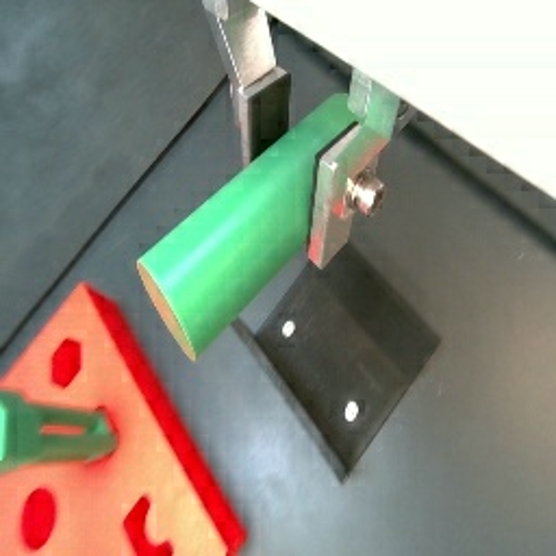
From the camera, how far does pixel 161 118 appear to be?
0.396 metres

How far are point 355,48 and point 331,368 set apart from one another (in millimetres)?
242

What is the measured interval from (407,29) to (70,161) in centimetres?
40.1

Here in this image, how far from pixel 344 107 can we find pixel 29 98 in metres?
0.354

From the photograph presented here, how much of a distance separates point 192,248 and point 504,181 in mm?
295

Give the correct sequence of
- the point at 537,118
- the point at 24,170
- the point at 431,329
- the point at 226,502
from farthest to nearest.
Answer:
the point at 24,170, the point at 226,502, the point at 431,329, the point at 537,118

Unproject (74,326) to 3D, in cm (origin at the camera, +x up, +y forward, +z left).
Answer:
(-3.3, 31.8, 18.5)

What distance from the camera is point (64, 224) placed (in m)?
0.384

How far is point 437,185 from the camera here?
32.1cm

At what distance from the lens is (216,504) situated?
27.1 cm

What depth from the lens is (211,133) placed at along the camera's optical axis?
1.320 ft

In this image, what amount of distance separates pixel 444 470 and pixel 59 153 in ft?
1.434

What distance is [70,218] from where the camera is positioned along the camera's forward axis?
385 millimetres

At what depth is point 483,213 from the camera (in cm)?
30.4

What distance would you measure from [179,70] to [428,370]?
0.354m

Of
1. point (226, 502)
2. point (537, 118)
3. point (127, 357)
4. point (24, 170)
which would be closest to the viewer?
point (537, 118)

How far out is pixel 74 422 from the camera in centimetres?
25.7

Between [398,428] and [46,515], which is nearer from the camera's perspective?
[398,428]

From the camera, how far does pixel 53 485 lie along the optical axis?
28.2 cm

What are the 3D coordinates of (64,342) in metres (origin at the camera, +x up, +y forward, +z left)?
(-0.044, 0.318, 0.196)

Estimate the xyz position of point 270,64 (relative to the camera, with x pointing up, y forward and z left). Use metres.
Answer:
(0.068, 0.141, 0.000)

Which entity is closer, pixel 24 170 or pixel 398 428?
pixel 398 428

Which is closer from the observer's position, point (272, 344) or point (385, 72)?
point (385, 72)
